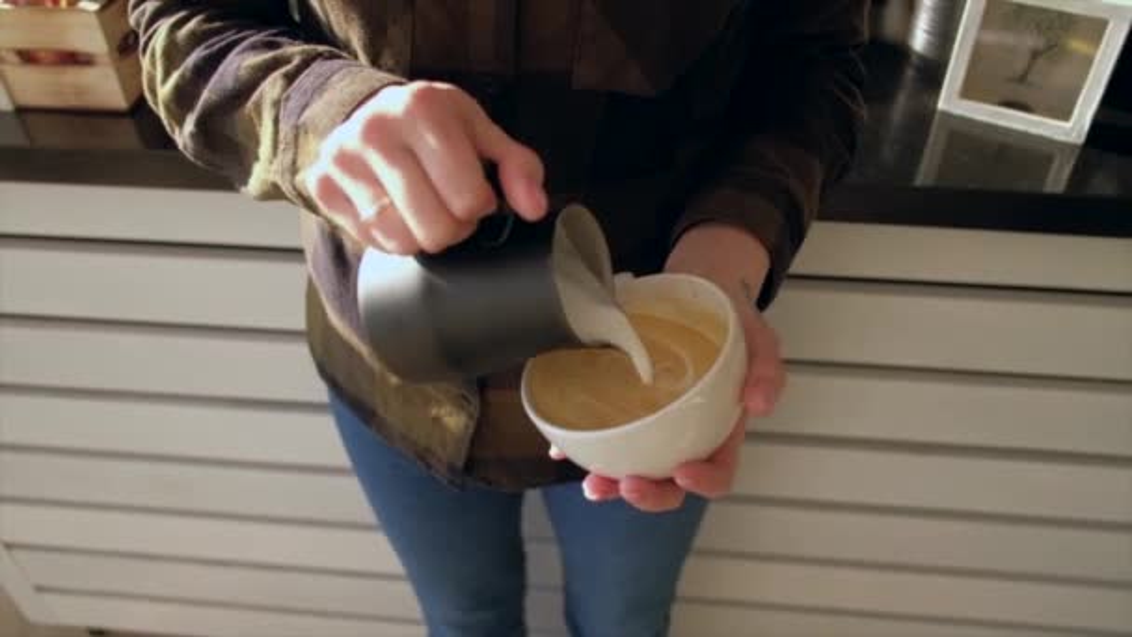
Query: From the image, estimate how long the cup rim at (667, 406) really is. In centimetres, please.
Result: Approx. 11.2 cm
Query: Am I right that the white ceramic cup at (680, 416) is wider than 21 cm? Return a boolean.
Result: False
